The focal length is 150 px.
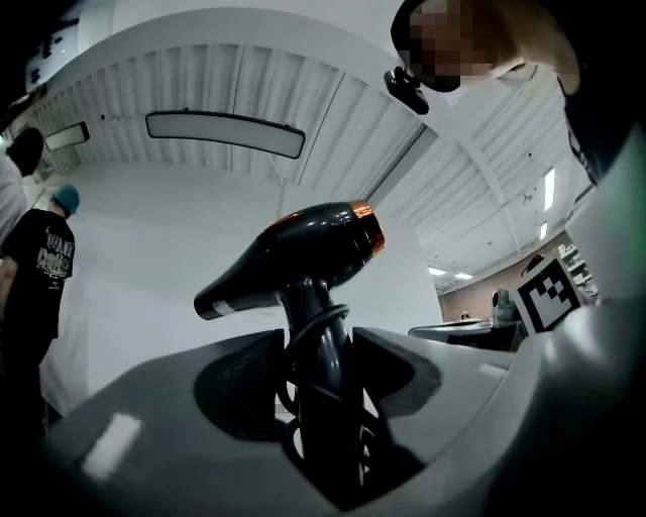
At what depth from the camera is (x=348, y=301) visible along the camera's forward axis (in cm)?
112.1

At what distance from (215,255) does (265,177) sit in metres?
0.968

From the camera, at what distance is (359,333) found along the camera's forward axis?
9.7cm

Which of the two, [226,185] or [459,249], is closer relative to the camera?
[226,185]

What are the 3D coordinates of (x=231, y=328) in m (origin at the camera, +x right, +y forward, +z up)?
(-0.509, 0.741, -0.408)

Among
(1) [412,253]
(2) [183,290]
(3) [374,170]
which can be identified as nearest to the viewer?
(2) [183,290]

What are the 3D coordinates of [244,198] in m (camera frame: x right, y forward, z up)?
(-0.663, 1.186, 0.503)

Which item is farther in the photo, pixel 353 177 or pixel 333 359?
pixel 353 177

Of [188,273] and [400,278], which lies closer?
[188,273]

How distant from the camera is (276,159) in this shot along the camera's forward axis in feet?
4.115

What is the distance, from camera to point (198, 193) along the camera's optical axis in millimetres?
1025

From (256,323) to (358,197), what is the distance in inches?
65.58

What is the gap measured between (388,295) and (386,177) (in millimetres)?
1242

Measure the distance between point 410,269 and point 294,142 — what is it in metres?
1.697

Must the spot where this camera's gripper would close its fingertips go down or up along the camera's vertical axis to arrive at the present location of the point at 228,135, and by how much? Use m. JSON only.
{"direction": "up", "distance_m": 0.816}

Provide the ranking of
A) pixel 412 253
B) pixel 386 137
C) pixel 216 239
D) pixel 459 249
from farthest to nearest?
pixel 459 249, pixel 412 253, pixel 386 137, pixel 216 239

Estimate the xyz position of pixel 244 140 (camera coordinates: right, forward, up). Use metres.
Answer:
(-0.489, 0.771, 0.739)

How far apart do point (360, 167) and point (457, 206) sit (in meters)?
1.724

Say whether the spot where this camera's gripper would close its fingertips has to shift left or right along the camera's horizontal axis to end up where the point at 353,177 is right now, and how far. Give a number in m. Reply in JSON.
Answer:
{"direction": "right", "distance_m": 0.332}

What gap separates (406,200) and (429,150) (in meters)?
0.728

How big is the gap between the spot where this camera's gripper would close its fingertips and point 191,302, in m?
0.993

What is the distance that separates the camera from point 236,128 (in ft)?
2.270

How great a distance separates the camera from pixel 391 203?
5.900 feet

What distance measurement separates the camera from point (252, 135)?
2.466 feet

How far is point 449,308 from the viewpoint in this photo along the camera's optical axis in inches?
210.14

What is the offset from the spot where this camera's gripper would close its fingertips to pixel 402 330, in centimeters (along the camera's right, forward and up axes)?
(71.1, 108.0, -61.0)

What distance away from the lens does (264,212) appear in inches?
47.29
